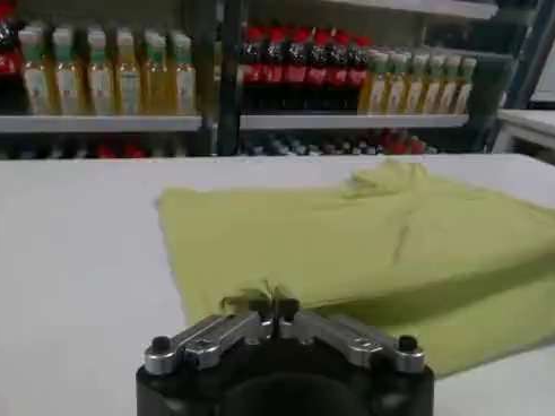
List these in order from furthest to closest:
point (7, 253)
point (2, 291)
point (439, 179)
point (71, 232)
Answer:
point (439, 179) > point (71, 232) > point (7, 253) > point (2, 291)

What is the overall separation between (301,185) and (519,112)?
3.617 ft

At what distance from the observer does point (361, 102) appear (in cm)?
125.9

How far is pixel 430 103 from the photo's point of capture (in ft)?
4.390

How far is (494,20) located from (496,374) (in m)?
1.407

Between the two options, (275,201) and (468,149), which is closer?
(275,201)

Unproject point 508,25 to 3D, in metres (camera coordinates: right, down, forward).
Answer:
(0.750, -0.596, 1.277)

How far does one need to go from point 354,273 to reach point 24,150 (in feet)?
3.613

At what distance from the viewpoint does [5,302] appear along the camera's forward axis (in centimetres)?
26.1

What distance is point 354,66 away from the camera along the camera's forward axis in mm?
1181

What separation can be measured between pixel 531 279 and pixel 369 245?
5.57 inches

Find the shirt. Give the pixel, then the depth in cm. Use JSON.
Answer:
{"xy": [396, 254], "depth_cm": 39.0}

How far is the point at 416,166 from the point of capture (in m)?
0.644

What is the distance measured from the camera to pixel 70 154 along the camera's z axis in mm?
1066

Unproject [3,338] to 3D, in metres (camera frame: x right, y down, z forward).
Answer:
(-0.183, 0.087, 0.233)

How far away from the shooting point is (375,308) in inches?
11.78

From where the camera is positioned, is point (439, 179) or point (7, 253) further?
point (439, 179)

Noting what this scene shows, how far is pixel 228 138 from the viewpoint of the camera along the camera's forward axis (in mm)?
1001
